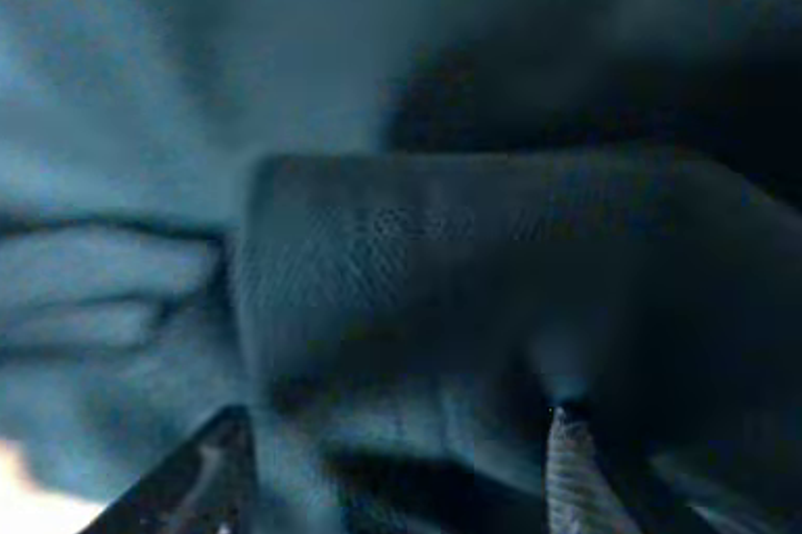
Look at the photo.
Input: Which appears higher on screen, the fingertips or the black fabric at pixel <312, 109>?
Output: The black fabric at pixel <312, 109>
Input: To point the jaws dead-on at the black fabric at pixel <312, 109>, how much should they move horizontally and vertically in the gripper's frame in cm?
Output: Left 1.9 cm, up 3.1 cm
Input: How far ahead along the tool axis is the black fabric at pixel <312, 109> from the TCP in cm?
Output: Approximately 6.9 cm
